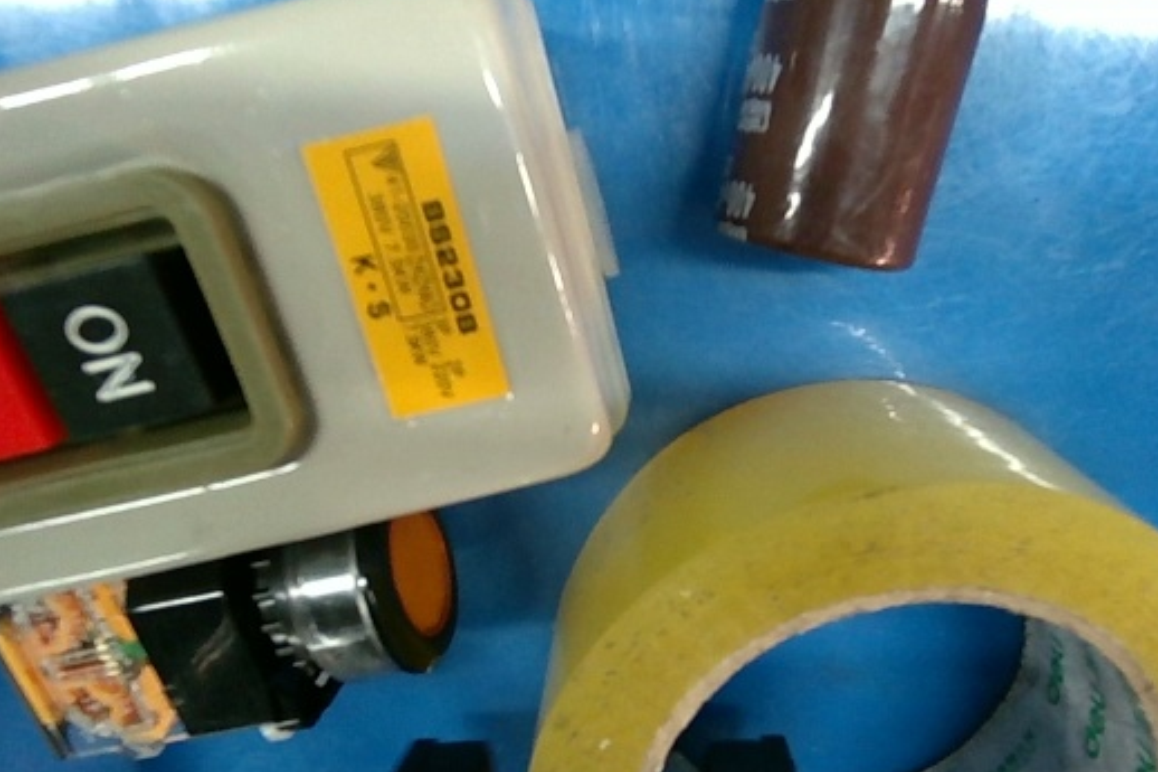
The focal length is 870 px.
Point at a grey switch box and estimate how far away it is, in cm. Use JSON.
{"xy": [242, 267], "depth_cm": 9.2}
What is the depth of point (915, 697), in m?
0.176
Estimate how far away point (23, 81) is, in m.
0.089
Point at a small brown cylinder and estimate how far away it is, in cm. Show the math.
Position in the image: (857, 92)
Edge pixels: (749, 61), (956, 109)
Apparent size = sqrt((956 - 749)**2 + (109 - 61)**2) = 212 px
True size ~ 2.8 cm
Depth = focal length * true size / apparent size = 870 * 2.8 / 212 = 11.5 cm
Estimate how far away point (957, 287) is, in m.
0.145
